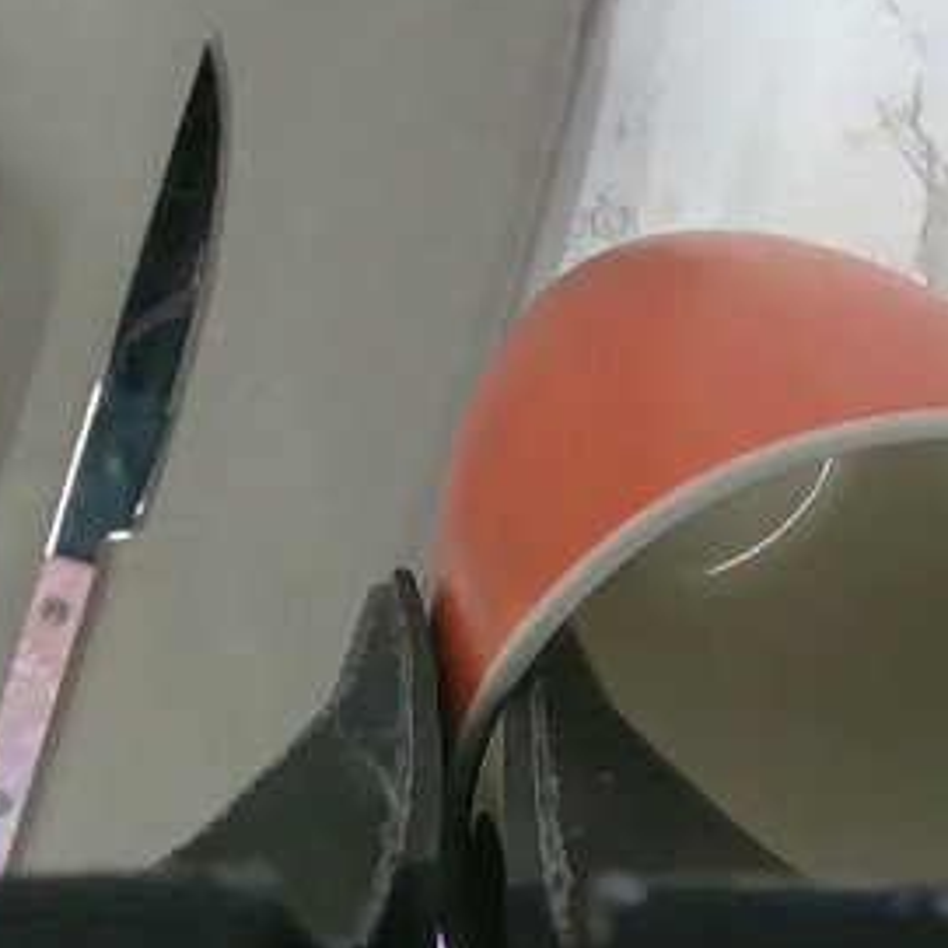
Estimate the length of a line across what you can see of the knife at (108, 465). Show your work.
Real span ≈ 1.9 cm
Endpoints: (73, 455), (157, 480)
Apparent span = √((157 − 73)² + (480 − 455)²) = 88 px
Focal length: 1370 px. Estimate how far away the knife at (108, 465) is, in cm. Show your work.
Depth = focal length × real span / apparent span = 1370 × 1.9 / 88 = 29.6 cm
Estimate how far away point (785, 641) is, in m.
0.19
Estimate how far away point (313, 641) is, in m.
0.32
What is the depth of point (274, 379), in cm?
31.0
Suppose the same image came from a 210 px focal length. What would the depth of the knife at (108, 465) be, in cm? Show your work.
Depth = focal length × real span / apparent span = 210 × 1.9 / 88 = 4.5 cm
